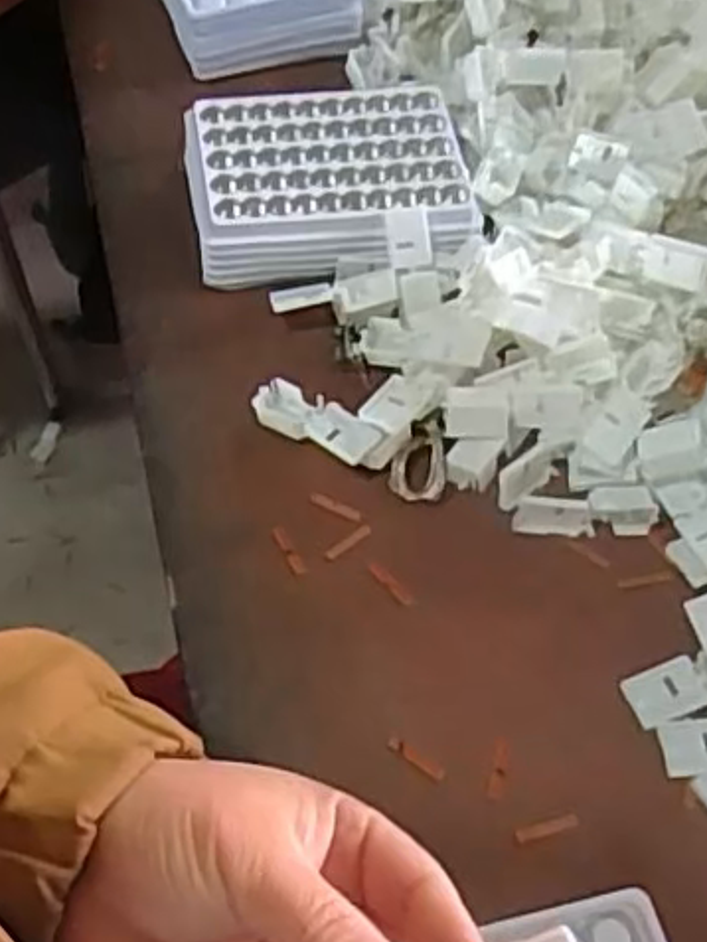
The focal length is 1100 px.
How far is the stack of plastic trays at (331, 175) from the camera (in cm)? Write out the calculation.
Edge pixels: (186, 187), (472, 187)
Real size ≈ 13.6 cm
Size in the image = 472 - 186 = 286 px
Depth = focal length · real size / size in the image = 1100 · 13.6 / 286 = 52.3 cm
